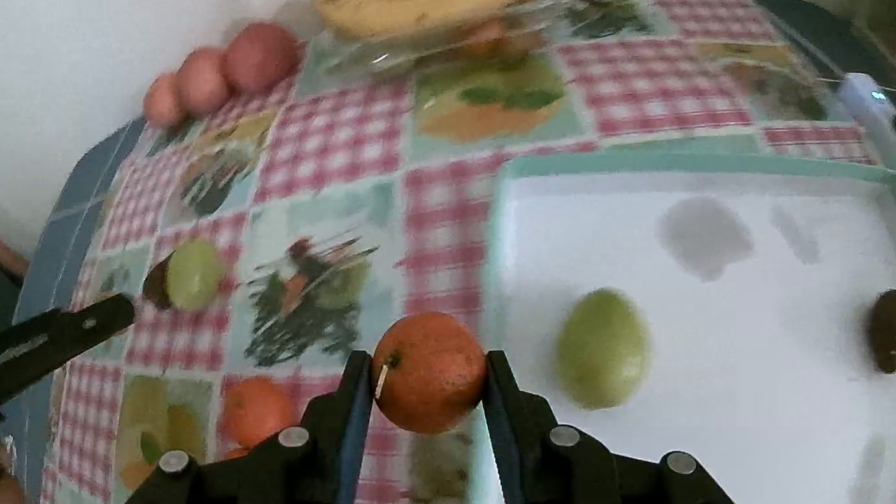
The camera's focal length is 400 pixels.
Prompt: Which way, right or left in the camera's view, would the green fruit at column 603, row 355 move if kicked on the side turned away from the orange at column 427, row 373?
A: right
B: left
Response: B

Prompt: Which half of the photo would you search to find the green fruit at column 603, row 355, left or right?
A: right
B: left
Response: A

